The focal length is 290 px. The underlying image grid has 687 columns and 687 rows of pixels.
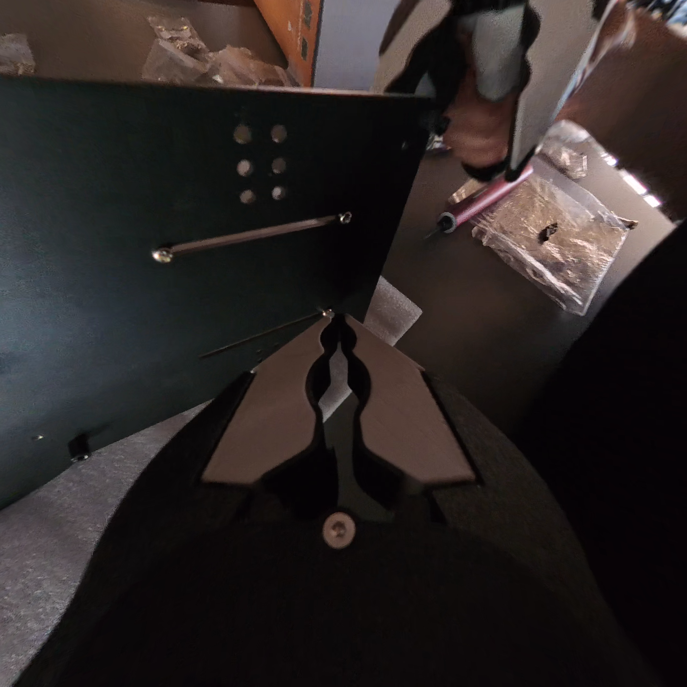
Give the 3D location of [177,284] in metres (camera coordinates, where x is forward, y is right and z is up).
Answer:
(0.095, -0.055, 0.019)

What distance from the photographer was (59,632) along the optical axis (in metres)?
0.043

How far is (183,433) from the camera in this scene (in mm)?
74

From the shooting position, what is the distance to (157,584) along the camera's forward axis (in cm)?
4.5

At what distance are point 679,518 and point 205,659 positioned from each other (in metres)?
0.180

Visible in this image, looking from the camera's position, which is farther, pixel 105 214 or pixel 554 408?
pixel 554 408

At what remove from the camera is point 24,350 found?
0.275 ft

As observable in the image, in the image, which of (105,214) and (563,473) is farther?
(563,473)

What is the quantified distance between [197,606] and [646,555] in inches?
7.35

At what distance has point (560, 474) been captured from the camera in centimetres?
18.3

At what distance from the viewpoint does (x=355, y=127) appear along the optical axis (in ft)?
0.295

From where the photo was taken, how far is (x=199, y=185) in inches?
3.08

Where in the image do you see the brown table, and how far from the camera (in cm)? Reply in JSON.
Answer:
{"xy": [464, 297], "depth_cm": 24.4}

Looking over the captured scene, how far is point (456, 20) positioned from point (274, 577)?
270mm

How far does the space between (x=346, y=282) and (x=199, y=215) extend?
0.251 feet

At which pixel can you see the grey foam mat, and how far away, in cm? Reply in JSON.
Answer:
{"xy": [44, 539], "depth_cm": 12.2}

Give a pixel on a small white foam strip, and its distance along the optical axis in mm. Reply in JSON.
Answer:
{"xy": [394, 316], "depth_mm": 215}

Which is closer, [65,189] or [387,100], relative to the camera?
[65,189]

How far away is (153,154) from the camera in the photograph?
68 millimetres

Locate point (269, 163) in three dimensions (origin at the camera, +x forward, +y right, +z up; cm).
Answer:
(8.4, -2.2, 5.3)
